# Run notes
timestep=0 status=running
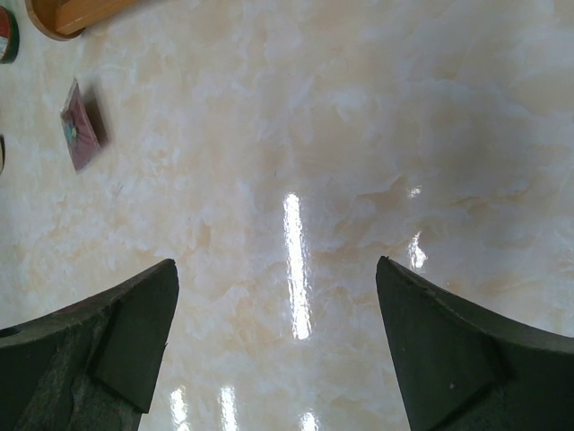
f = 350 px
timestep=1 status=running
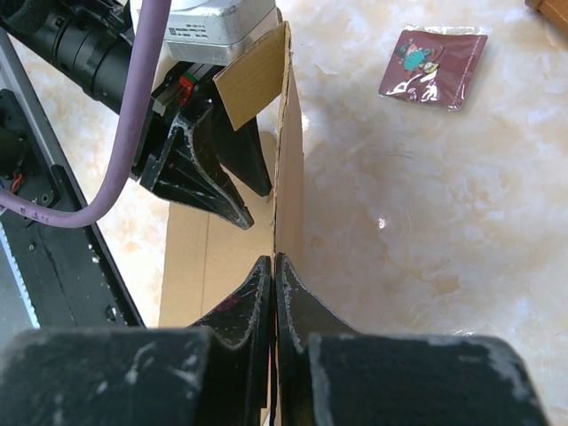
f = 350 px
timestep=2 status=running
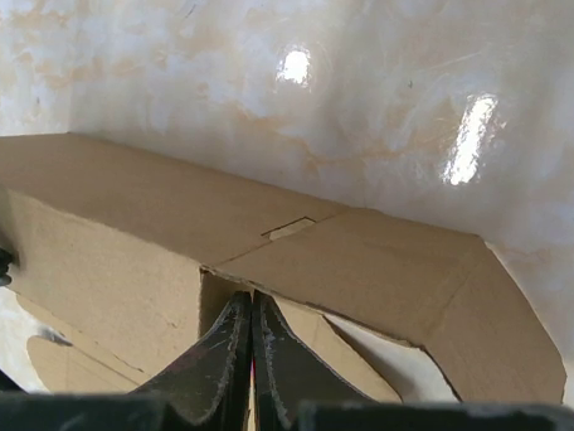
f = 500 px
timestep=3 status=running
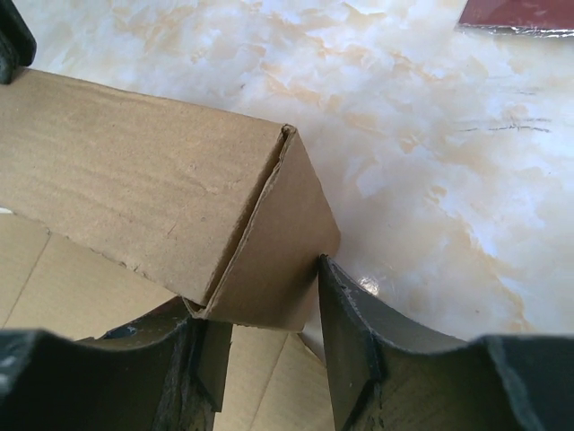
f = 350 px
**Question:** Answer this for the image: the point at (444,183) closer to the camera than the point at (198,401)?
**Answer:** no

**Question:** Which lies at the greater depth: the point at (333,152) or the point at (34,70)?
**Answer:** the point at (333,152)

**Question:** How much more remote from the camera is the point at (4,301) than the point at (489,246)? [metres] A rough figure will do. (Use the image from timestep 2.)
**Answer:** 0.18 m

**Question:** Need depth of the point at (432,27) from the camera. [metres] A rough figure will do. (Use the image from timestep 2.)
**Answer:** 0.17 m

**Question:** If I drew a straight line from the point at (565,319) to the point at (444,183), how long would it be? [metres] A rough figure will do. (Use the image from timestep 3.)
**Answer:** 0.07 m

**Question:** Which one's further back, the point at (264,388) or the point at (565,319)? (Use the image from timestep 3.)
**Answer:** the point at (264,388)

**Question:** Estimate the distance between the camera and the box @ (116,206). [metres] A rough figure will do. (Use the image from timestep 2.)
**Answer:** 0.16 m

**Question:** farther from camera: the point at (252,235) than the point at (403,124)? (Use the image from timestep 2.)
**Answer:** no

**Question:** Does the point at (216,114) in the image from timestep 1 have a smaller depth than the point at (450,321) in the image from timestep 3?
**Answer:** no

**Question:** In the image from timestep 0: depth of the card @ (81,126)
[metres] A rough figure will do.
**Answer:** 0.31 m

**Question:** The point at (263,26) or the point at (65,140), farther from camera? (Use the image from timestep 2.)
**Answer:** the point at (65,140)

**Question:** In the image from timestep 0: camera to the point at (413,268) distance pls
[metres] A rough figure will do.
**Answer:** 0.18 m

